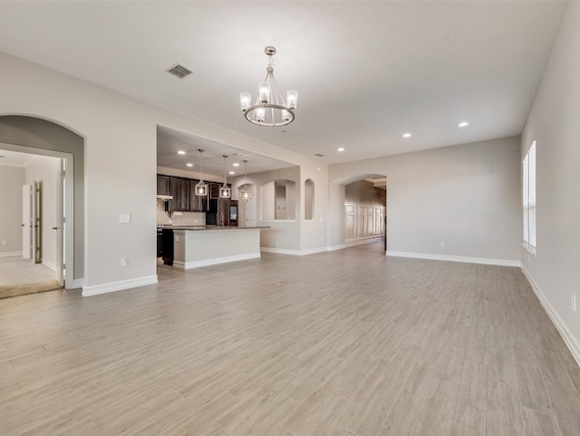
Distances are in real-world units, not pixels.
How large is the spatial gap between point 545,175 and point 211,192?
9.19 metres

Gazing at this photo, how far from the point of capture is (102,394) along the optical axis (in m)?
1.69

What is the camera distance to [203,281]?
475 centimetres

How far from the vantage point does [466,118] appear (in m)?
5.07

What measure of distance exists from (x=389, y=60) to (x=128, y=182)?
4.11 meters

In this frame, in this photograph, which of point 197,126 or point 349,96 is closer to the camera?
point 349,96

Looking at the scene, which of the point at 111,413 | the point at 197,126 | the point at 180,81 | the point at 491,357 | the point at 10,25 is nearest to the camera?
the point at 111,413

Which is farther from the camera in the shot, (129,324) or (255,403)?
(129,324)

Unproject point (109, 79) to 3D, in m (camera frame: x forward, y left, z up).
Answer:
(3.64, 2.52, 1.93)

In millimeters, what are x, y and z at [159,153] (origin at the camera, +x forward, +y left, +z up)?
(6805, 3406, 1670)

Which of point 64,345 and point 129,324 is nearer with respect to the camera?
point 64,345

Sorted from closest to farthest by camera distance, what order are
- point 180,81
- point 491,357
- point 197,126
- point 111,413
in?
point 111,413
point 491,357
point 180,81
point 197,126

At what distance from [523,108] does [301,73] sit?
4073 millimetres

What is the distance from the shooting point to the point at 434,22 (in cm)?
259

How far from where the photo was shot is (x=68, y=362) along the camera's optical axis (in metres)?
2.05

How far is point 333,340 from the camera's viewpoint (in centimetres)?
247

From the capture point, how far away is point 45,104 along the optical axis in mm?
3367

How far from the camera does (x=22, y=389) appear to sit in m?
1.73

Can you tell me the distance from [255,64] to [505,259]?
6.98m

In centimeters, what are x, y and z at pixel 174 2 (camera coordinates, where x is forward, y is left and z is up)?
(236, 104, 194)

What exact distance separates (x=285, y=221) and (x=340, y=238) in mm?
2578

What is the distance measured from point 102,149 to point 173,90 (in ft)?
4.50

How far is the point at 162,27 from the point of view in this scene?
2.66 metres
